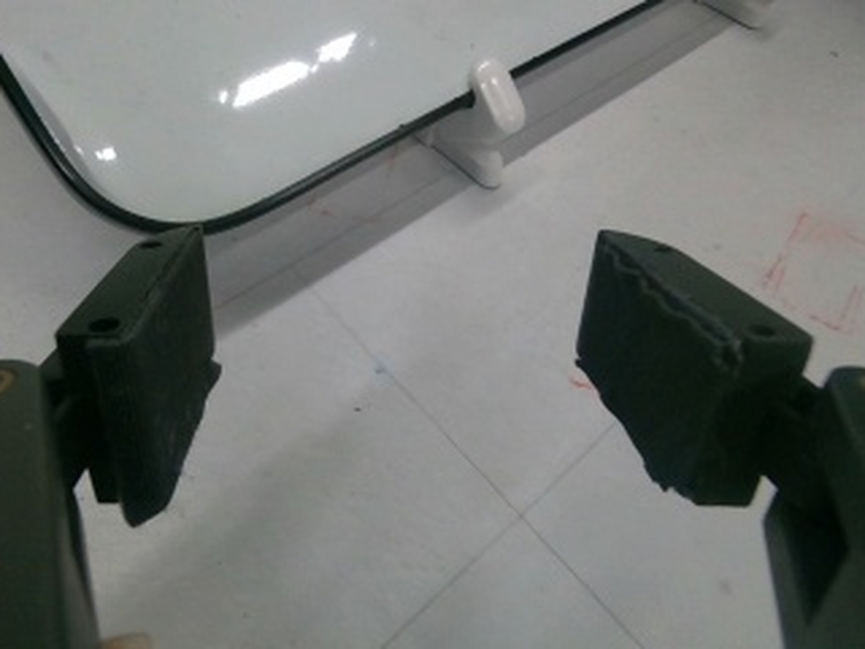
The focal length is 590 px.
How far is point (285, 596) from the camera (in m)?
0.12
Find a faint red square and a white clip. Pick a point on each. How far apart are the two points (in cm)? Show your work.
Faint red square: pixel (817, 274), depth ~ 18.5 cm
White clip: pixel (471, 131), depth ~ 18.1 cm
Difference in the image plane ~ 12.0 cm
Depth difference = 18.5 - 18.1 = 0.4 cm
Distance = sqrt(difference in the image plane**2 + depth difference**2) = sqrt(12.0**2 + 0.4**2) = 12.0 cm
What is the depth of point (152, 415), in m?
0.08
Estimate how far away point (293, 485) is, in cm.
13.8
